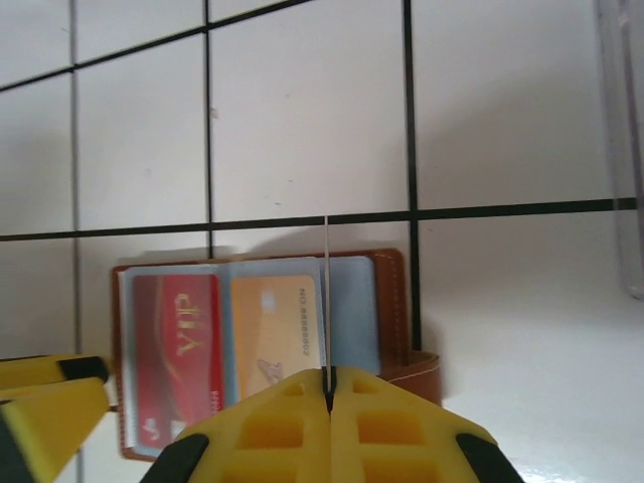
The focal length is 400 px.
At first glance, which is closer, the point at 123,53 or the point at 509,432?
the point at 509,432

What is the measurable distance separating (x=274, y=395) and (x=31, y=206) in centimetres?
25.5

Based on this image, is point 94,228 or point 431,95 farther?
point 94,228

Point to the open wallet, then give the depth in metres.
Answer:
(400, 302), 0.155 metres

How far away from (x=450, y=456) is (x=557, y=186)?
0.115m

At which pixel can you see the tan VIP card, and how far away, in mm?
[277,332], 167 mm

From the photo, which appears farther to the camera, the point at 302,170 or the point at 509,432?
the point at 302,170

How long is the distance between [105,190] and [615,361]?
0.251m

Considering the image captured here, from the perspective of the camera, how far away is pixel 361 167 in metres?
0.166

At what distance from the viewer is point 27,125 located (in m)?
0.254

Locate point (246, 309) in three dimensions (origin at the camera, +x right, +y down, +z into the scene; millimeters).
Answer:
(-33, 28, 173)

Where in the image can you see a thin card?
[326,292]

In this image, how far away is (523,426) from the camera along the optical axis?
142mm

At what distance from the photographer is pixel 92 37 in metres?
0.230

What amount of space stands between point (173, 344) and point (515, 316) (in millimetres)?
149

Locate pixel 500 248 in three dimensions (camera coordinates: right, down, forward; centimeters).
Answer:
(6.5, 0.1, 14.5)

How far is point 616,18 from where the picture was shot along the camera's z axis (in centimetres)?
13.1

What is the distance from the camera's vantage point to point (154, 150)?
0.211m

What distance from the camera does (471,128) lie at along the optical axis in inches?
5.86

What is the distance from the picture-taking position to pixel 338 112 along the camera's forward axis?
6.69 inches
